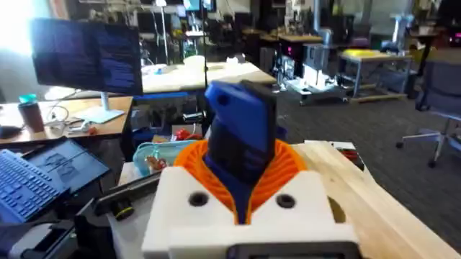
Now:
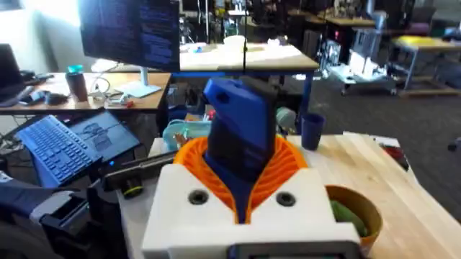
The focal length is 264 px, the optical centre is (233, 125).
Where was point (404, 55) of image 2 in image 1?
[350, 66]
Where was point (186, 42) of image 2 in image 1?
[145, 64]
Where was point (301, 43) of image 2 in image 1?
[258, 60]
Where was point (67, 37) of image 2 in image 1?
[15, 65]
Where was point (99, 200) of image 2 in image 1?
[88, 226]
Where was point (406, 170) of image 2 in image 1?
[362, 169]
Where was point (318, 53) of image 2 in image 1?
[275, 68]
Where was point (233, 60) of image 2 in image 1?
[194, 79]
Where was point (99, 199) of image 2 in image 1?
[88, 225]
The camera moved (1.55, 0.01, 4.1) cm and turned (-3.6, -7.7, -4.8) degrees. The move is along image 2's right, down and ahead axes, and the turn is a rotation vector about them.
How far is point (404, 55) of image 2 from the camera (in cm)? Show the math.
Same point in image 1: (350, 66)
Lens distortion: small
With the camera's turn undone = (350, 66) rotated by (3.6, 7.7, 4.8) degrees = (404, 56)
Parallax in y = 56 - 55 = 1 px, too small to triangulate
Depth: about 424.7 cm
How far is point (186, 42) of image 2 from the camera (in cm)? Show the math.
Same point in image 1: (145, 64)
Lens distortion: small
With the camera's turn undone = (145, 64) rotated by (3.6, 7.7, 4.8) degrees = (188, 43)
Parallax in x = 188 - 186 = 2 px, too small to triangulate
Depth: about 311.1 cm
